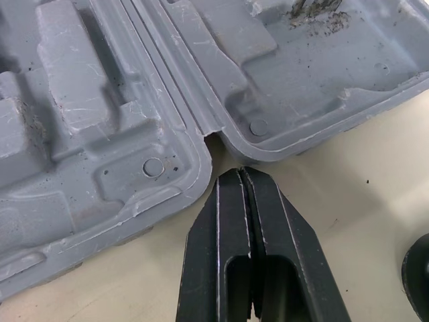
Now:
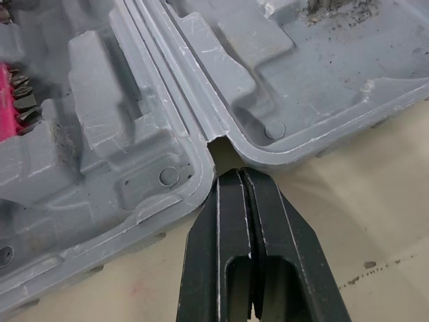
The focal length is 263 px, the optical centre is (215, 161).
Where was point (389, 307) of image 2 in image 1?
out of view
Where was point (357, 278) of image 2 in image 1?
out of view
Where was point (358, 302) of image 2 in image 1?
out of view
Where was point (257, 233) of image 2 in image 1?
on the gripper
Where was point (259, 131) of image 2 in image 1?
moved
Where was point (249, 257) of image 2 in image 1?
on the gripper
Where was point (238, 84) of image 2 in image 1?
moved
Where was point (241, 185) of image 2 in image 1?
on the gripper
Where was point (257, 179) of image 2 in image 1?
on the gripper
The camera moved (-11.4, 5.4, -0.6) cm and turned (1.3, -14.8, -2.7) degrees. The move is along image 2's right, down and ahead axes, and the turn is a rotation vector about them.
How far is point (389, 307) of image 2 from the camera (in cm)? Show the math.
Match in image 1: out of view, so can't triangulate
Estimated depth: about 8.8 cm
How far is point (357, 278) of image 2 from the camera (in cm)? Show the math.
Match in image 1: out of view, so can't triangulate
Estimated depth: about 9.2 cm
